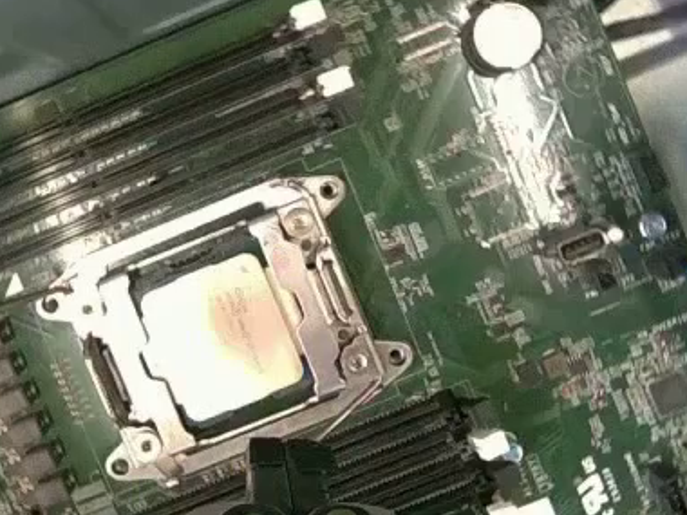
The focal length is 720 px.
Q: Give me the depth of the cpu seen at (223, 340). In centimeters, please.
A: 21.9 centimeters
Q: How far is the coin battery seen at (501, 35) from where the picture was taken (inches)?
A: 8.5 inches
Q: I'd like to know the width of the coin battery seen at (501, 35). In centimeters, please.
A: 2.3 centimeters
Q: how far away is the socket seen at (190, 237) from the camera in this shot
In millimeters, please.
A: 224 millimeters
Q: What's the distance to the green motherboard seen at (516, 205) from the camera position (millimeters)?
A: 223 millimeters
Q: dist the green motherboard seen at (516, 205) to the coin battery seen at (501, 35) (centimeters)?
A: 5.2 centimeters
